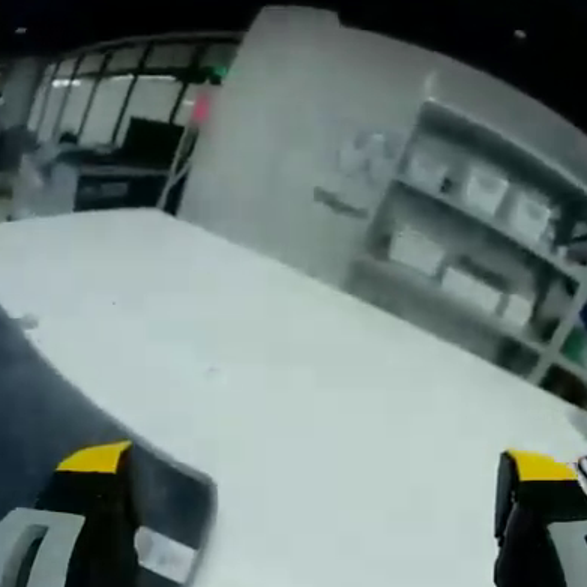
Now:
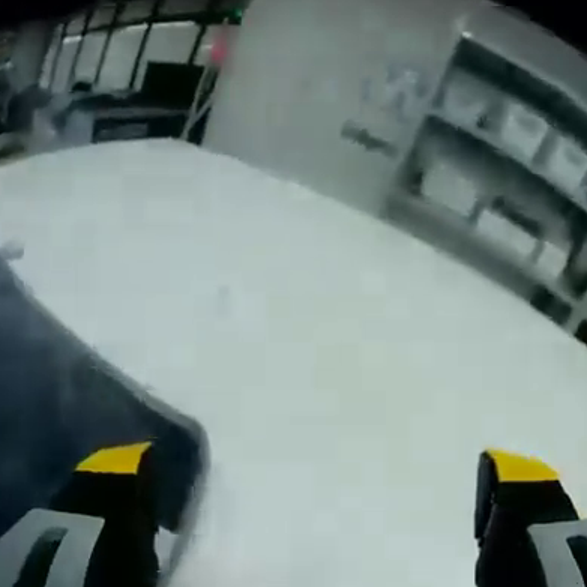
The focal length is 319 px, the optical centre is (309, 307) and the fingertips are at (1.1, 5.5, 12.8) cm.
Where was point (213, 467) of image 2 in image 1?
[220, 512]
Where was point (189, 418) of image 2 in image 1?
[203, 474]
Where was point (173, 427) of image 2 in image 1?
[188, 479]
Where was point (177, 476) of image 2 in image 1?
[188, 519]
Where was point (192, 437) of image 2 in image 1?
[203, 487]
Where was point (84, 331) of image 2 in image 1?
[99, 398]
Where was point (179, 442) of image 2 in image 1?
[194, 492]
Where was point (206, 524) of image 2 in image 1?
[215, 563]
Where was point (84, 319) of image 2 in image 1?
[101, 388]
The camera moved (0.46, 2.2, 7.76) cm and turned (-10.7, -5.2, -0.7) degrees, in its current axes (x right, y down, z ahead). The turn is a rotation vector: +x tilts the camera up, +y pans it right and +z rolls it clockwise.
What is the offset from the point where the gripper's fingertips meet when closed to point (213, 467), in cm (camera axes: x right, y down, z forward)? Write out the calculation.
Same point in image 1: (220, 512)
Lens distortion: too large to triangulate
Depth ≈ 17.4 cm
Right of the camera ≈ -6.0 cm
Down from the camera ≈ 10.0 cm
From the fingertips = (right, down, depth) - fingertips = (-6.0, 10.0, 17.4) - (1.1, 5.5, 12.8) = (-7.1, 4.5, 4.6) cm
Would the fingertips close on that exact spot? no
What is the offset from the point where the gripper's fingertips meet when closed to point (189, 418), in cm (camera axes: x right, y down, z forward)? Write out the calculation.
Same point in image 1: (203, 474)
Lens distortion: too large to triangulate
Depth ≈ 18.2 cm
Right of the camera ≈ -7.5 cm
Down from the camera ≈ 7.0 cm
From the fingertips = (right, down, depth) - fingertips = (-7.5, 7.0, 18.2) - (1.1, 5.5, 12.8) = (-8.6, 1.5, 5.4) cm
Would the fingertips close on that exact spot? no
